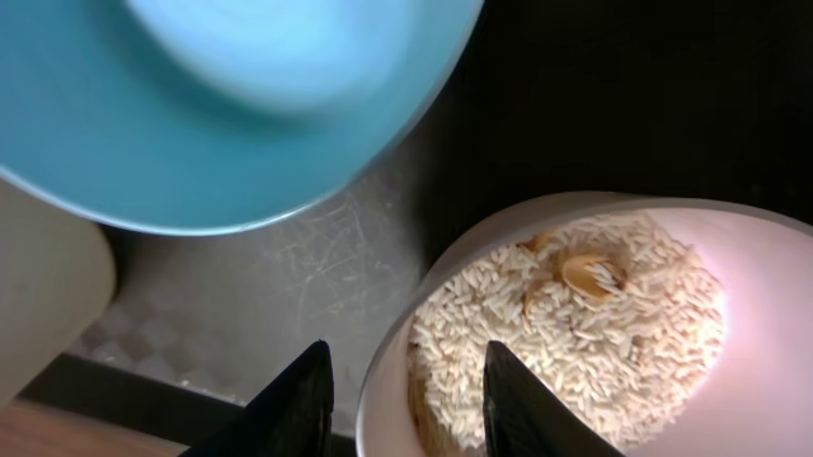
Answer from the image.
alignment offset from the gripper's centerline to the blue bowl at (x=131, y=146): Left by 6.5 cm, up by 4.8 cm.
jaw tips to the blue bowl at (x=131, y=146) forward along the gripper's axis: 2.4 cm.
